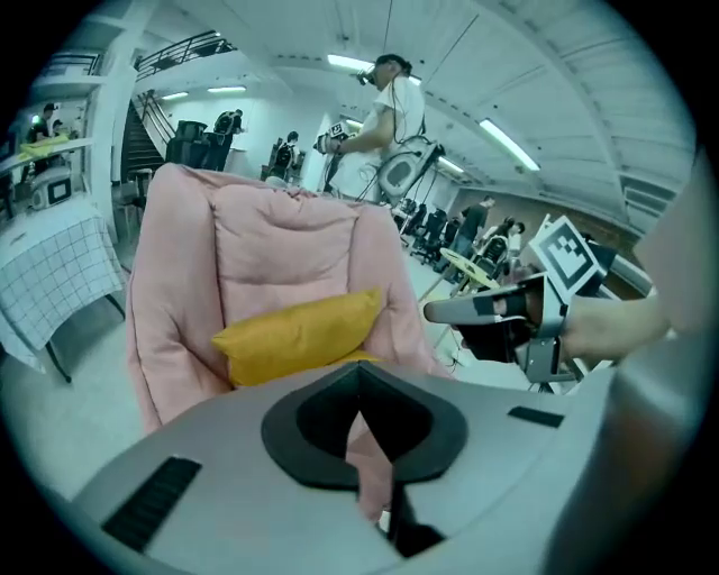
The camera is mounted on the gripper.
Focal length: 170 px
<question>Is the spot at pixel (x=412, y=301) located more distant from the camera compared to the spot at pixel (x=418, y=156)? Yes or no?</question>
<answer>No</answer>
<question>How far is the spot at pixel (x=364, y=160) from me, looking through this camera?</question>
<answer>71.5cm</answer>
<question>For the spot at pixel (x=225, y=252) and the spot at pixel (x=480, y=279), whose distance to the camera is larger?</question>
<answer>The spot at pixel (x=480, y=279)</answer>
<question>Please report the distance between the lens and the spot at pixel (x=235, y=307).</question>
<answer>29.9cm</answer>
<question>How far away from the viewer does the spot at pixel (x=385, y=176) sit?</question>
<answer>73.1cm</answer>
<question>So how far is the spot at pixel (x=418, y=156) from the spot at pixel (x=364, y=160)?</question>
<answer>25.9cm</answer>
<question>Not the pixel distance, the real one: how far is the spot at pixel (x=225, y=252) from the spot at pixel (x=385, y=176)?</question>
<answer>75.2cm</answer>
